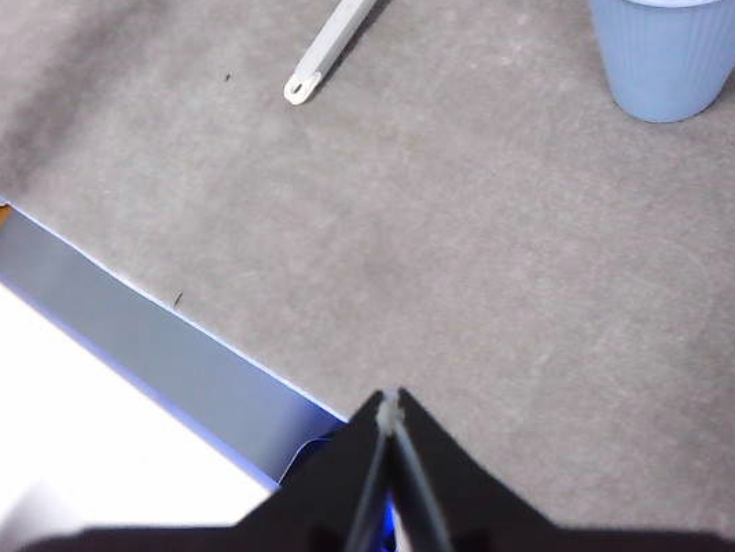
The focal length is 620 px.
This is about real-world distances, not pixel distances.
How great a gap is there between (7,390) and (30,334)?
1.68 inches

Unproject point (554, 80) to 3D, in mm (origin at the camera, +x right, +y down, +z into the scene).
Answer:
(104, -109, 344)

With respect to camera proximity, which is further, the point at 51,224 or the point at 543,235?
the point at 51,224

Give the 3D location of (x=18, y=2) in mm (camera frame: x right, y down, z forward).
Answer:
(-293, -230, 537)

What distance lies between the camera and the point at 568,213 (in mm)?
319

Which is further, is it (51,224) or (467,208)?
(51,224)

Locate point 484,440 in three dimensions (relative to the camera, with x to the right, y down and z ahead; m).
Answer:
(0.057, 0.081, 0.300)

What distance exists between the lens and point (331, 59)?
1.291 feet

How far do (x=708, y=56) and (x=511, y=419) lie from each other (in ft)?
0.597

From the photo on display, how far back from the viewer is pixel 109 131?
17.83 inches

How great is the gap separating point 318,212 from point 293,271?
0.127 ft

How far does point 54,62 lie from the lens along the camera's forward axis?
49.6cm

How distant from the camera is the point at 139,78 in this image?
0.458 m

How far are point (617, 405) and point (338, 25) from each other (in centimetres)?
27.5

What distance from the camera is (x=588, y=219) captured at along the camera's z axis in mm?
314

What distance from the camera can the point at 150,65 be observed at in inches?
18.03

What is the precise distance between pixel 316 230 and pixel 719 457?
0.775ft

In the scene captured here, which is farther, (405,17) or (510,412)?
(405,17)

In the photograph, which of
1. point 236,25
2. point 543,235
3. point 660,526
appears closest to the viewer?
point 660,526

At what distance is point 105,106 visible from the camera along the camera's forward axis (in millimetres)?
461

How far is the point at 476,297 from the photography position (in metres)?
0.323

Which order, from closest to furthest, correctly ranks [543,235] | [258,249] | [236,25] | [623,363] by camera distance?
[623,363], [543,235], [258,249], [236,25]

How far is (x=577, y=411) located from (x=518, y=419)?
2.8 centimetres
